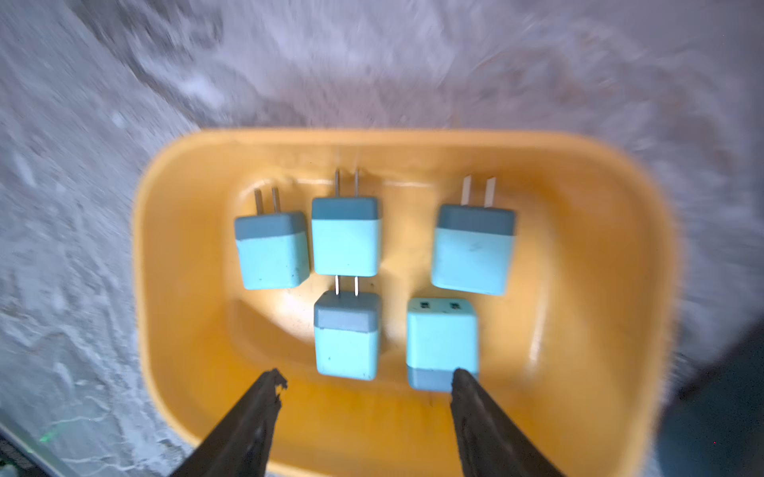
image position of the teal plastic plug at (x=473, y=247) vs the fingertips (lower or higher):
higher
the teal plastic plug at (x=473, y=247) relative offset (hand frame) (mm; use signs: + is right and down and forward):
[53, -21, 60]
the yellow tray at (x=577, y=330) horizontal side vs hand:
right
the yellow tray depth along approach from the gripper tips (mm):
47
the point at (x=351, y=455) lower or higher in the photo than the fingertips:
lower
